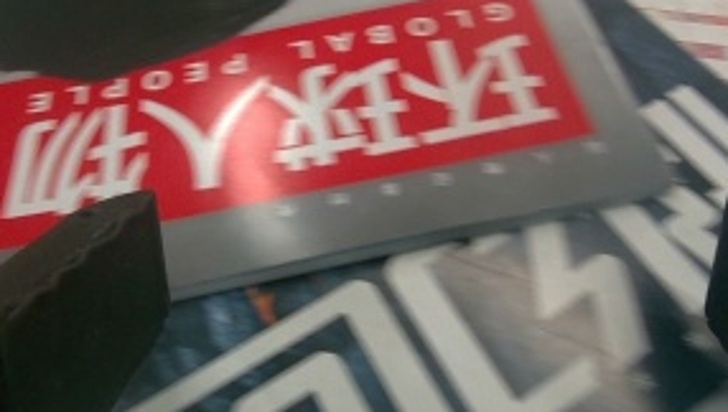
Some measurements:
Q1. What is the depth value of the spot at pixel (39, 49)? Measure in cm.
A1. 14.7 cm

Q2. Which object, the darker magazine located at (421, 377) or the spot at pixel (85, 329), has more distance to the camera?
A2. The darker magazine located at (421, 377)

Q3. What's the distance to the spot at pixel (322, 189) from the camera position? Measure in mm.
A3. 120 mm

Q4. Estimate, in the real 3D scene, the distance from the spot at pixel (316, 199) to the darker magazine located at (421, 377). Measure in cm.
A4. 4.2 cm

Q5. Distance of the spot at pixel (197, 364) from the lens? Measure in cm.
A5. 10.8 cm

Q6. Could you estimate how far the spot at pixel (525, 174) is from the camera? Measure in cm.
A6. 11.7 cm

